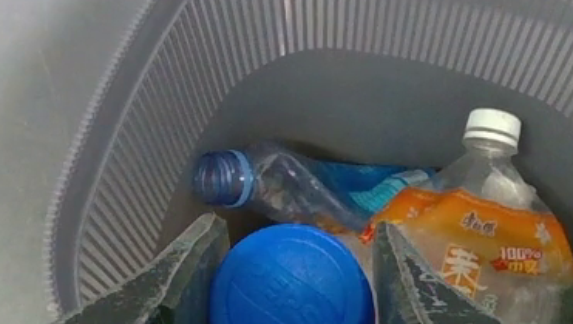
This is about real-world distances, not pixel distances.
line length the point at (71,218) to the point at (142,79):
6.9 centimeters
line length the point at (94,199) to the point at (566,114):
25.1 centimeters
line length the point at (135,161) to the point at (295,135):
14.5 centimeters
the point at (94,199) depth value:
26.3 centimeters
camera range to the point at (410,216):
35.3 centimeters
the point at (295,135) observed depth:
41.9 centimeters
